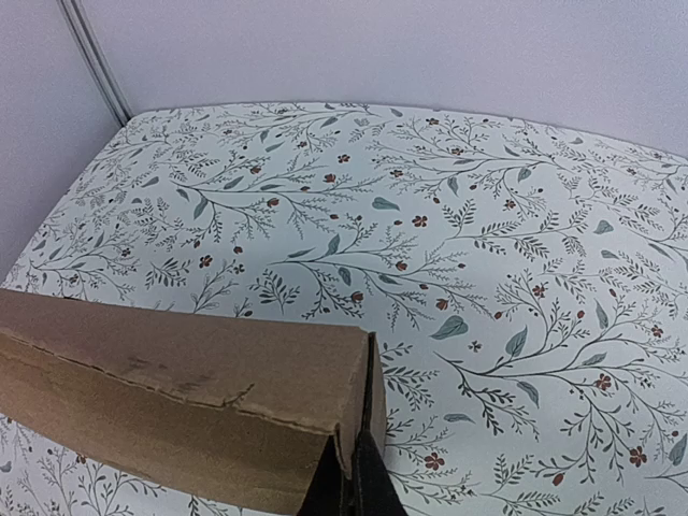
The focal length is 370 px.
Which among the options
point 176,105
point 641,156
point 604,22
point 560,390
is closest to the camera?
point 560,390

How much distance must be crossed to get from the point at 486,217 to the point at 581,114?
26.3cm

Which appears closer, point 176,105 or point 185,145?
point 185,145

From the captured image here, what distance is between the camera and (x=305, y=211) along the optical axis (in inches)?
16.07

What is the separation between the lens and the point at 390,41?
1.463ft

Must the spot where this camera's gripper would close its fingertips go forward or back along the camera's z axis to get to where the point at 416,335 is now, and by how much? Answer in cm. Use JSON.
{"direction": "forward", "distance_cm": 21.1}

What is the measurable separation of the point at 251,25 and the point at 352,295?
435 millimetres

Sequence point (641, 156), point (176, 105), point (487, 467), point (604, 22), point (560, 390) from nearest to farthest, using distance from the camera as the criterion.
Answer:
point (487, 467) < point (560, 390) < point (604, 22) < point (641, 156) < point (176, 105)

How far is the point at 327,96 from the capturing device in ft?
1.80

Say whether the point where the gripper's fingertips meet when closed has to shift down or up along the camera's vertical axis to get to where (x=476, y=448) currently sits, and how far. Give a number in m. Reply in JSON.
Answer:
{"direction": "down", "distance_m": 0.094}

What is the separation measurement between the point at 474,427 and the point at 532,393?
0.186 ft

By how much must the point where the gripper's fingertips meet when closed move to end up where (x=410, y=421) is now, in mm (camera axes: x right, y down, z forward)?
(49, 75, 168)

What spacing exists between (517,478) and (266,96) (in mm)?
624

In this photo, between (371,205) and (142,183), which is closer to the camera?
(371,205)

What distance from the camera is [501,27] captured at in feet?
1.25

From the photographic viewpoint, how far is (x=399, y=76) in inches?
19.25

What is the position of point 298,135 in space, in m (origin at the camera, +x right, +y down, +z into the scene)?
(-0.067, -0.171, 0.503)

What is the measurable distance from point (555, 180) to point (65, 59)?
0.85 m

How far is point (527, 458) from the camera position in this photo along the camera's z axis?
0.748ft

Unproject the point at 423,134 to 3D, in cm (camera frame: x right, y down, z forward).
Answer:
(10.5, -16.4, 47.1)

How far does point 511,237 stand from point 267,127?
1.259ft

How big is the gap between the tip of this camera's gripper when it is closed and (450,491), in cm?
19.3

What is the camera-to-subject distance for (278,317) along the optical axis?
1.087ft

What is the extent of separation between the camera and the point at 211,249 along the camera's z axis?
39.3 centimetres

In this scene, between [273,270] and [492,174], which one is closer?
[273,270]

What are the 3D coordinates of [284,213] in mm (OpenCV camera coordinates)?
(-69, -48, 411)

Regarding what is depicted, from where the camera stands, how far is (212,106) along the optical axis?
0.60m
